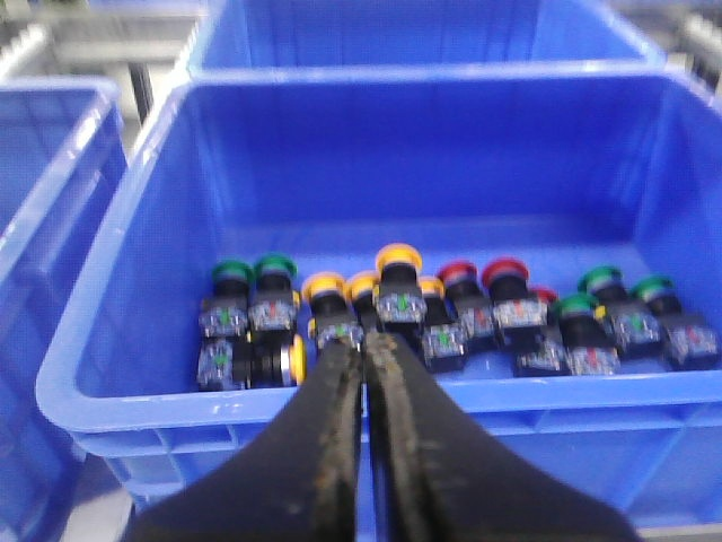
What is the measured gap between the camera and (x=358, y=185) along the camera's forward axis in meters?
0.53

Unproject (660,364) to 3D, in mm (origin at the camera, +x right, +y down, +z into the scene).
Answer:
(231, 91, 431)

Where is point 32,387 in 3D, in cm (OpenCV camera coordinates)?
(-18.6, 8.0, 31.5)

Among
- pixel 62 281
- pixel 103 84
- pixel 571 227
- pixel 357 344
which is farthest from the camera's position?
pixel 571 227

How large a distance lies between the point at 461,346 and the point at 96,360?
25.7 centimetres

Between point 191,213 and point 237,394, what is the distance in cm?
23.7

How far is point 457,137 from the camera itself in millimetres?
502

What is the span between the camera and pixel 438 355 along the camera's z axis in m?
0.41

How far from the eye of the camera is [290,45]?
2.521ft

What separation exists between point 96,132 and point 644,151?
46.1 cm

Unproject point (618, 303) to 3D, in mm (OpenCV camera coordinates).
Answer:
(205, 46, 444)

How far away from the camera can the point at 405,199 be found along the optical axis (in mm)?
544

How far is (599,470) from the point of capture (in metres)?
0.29

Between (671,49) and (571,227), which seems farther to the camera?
(671,49)

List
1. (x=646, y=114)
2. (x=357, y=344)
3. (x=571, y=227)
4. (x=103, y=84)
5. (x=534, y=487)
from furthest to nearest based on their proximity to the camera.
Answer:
(x=571, y=227), (x=646, y=114), (x=103, y=84), (x=357, y=344), (x=534, y=487)

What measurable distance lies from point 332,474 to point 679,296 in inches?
19.06

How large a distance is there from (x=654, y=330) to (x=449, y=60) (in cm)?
50.2

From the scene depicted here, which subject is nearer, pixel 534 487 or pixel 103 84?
pixel 534 487

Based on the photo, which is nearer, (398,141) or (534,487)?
(534,487)

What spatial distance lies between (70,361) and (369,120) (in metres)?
0.32

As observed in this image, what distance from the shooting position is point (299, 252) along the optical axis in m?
0.53

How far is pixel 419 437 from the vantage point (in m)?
0.08

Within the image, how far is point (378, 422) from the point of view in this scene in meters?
0.10
